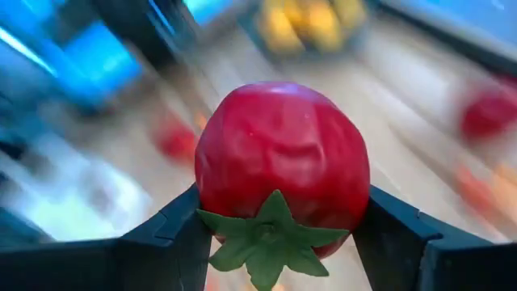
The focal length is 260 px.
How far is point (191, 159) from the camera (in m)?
0.44
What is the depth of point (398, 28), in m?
0.41
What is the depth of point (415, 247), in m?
0.07
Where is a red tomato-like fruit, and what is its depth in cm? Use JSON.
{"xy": [283, 144], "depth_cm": 7.0}
